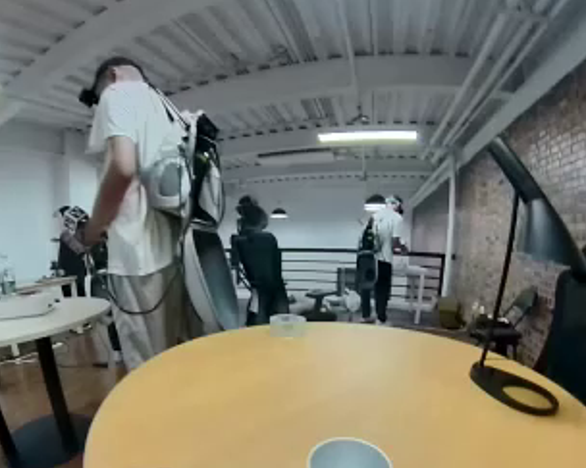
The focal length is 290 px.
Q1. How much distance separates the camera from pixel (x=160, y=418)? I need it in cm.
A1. 36.5 cm

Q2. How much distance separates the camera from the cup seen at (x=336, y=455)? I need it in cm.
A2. 19.5 cm

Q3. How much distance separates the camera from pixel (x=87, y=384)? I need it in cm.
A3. 169.9 cm

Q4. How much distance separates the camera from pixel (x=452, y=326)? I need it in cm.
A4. 380.1 cm

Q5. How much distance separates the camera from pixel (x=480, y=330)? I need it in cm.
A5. 203.1 cm

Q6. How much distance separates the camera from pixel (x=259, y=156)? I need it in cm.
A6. 544.1 cm

